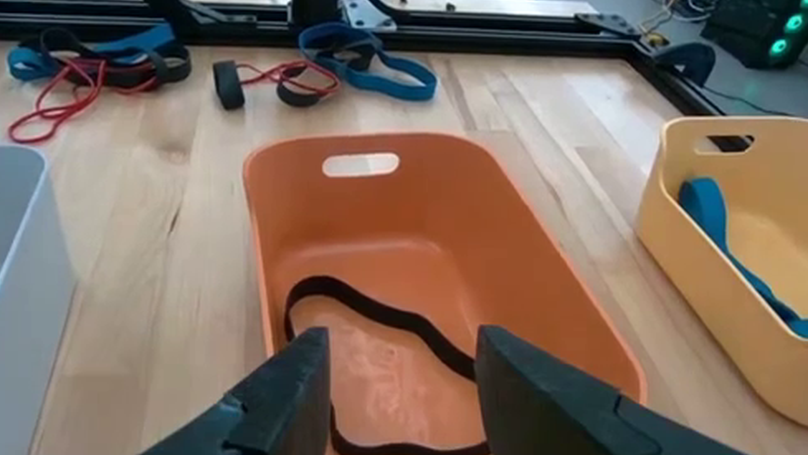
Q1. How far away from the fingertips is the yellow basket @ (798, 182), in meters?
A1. ~0.422 m

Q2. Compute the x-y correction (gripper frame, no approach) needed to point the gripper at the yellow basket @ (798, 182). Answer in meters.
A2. Right: 0.312 m and down: 0.025 m

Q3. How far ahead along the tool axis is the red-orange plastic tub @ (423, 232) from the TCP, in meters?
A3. ~0.246 m

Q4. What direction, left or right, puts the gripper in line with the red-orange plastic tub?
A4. Right

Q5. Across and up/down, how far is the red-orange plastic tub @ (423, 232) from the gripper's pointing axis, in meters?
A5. Right: 0.040 m and down: 0.051 m

